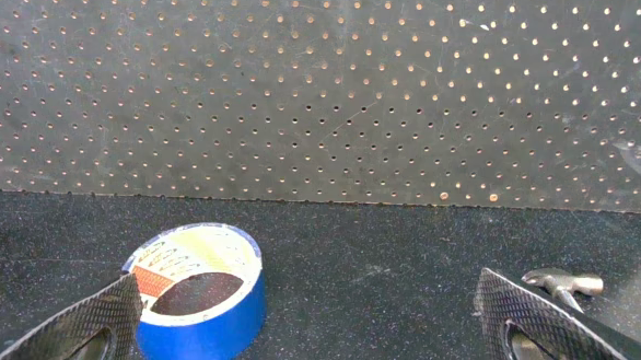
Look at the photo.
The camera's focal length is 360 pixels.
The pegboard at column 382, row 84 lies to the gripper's right.
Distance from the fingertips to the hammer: 28 centimeters.
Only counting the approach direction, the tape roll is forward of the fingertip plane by 14 centimeters.
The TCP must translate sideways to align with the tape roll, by 9 centimeters to the left.
